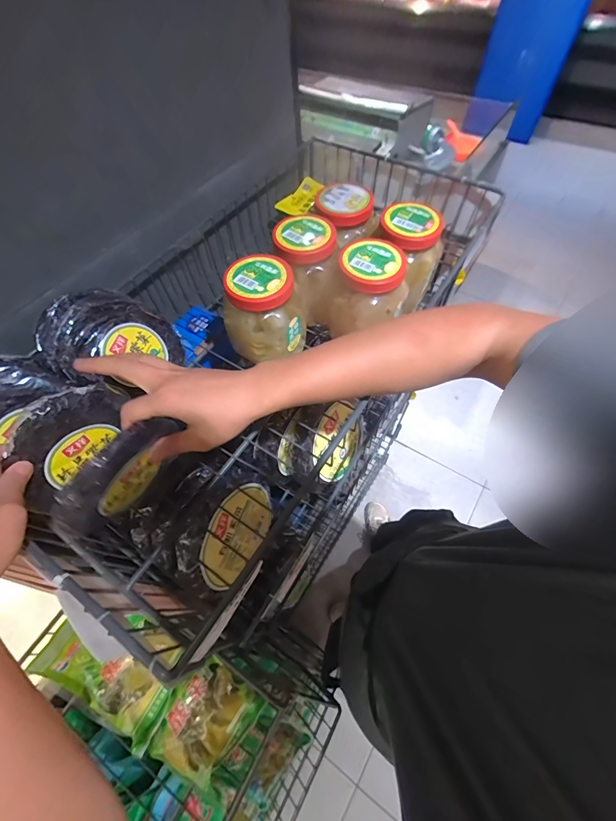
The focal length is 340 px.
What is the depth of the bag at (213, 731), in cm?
48.7
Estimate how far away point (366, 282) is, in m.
0.45
